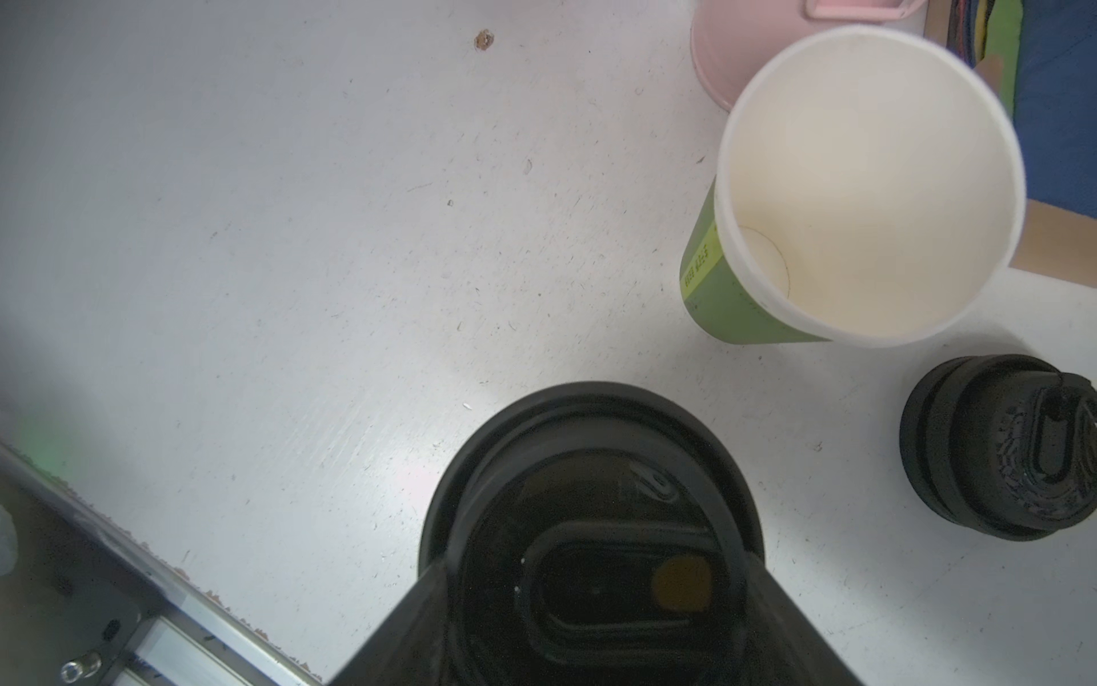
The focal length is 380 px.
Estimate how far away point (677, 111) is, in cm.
22.8
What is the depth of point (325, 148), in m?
0.226
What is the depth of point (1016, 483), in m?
0.182
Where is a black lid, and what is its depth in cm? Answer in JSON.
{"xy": [588, 451], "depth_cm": 8.2}
